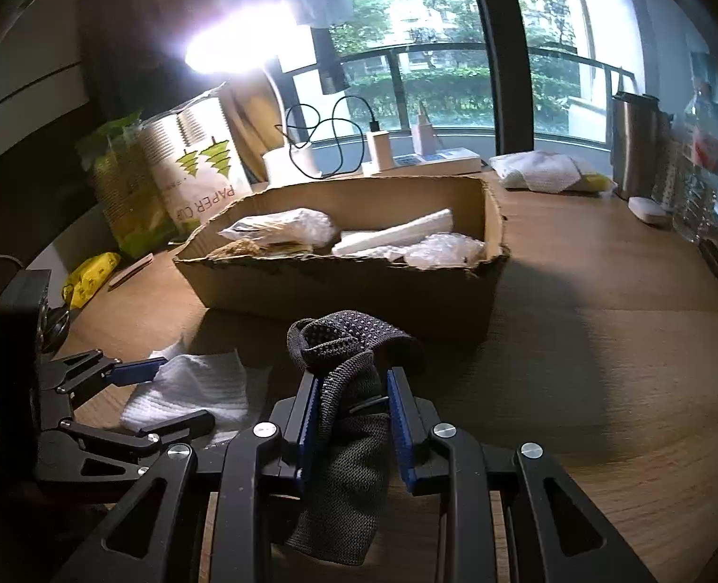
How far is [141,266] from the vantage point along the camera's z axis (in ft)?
1.265

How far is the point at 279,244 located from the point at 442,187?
155 millimetres

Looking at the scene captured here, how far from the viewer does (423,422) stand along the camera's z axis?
84 millimetres

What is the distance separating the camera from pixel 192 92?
1.278 feet

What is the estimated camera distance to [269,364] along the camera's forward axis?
0.196 metres

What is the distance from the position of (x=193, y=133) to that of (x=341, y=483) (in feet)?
1.553

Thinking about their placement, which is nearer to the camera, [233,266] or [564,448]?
[564,448]

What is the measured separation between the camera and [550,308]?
0.604ft

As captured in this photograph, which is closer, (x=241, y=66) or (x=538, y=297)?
(x=538, y=297)

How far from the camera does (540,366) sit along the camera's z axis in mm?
152

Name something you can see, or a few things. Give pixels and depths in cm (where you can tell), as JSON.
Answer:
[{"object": "steel flask", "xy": [633, 141]}, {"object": "cardboard box", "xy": [338, 285], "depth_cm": 16.8}, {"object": "wooden table", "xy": [594, 391], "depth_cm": 12.7}]

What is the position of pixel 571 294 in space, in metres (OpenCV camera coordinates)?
(0.171, 0.002, 0.188)

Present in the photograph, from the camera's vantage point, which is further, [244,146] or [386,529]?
[244,146]

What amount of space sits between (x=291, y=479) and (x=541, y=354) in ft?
0.546

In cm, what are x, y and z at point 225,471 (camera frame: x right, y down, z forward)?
(-3.3, 4.5, 5.7)

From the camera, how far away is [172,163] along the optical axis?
13.44 inches

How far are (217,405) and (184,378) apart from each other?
0.035 meters

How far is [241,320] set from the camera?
239 mm
